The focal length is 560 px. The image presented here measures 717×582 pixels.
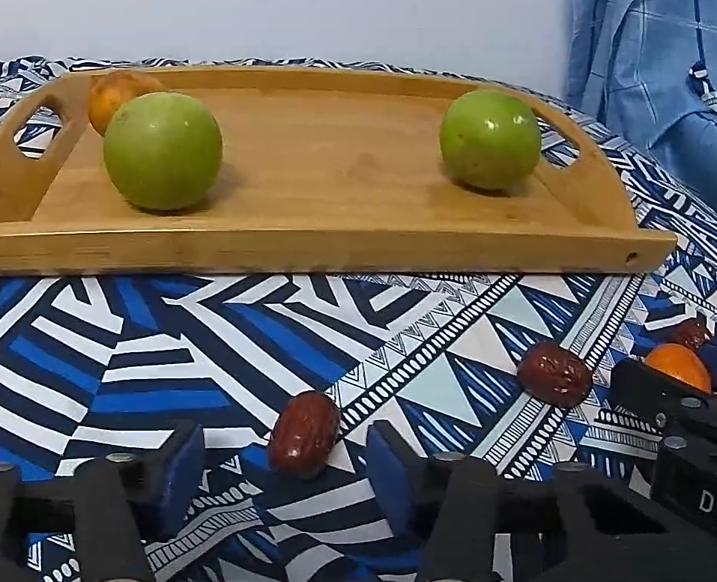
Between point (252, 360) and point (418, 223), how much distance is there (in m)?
0.10

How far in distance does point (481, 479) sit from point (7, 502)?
83 millimetres

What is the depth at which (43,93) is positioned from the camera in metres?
0.32

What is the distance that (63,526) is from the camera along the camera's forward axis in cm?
8.4

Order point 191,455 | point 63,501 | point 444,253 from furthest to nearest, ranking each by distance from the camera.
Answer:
point 444,253 > point 191,455 > point 63,501

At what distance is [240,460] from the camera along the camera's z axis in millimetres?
175

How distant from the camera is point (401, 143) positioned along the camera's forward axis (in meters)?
0.36

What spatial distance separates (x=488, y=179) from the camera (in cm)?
30.4

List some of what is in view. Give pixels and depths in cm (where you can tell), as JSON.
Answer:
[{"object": "blue-and-white geometric-patterned tablecloth", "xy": [142, 349], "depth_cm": 20.4}, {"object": "wrinkled dark red date", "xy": [303, 433], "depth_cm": 16.9}, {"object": "orange fruit", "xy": [116, 98]}]

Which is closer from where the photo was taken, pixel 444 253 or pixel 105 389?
pixel 105 389

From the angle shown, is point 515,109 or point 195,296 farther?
point 515,109

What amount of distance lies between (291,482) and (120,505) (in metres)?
0.10

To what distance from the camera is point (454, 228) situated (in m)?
0.25

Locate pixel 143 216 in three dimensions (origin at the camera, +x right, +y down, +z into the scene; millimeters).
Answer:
(-104, -37, 257)

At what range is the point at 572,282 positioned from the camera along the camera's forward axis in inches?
10.95

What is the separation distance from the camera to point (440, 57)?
0.71 meters

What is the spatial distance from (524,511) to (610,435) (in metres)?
0.13

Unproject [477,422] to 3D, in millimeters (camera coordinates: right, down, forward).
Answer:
(45, 49, 202)
